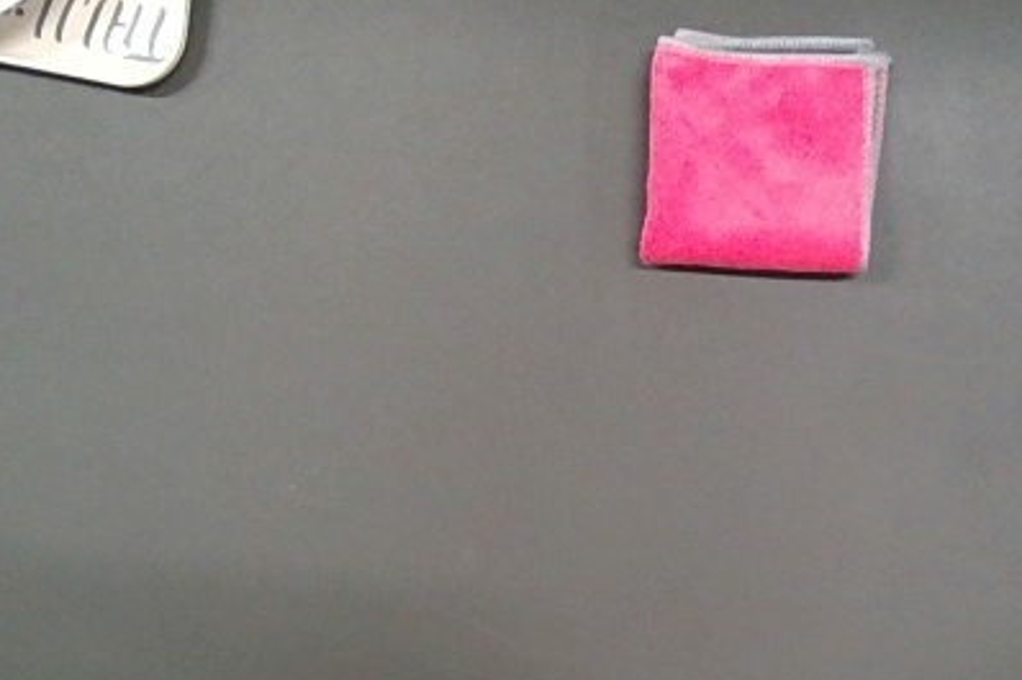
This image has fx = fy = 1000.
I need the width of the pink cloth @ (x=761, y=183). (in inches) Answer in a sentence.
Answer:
It's about 4.7 in across.
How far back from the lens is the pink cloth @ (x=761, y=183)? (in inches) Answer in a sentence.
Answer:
That's 20.5 in.
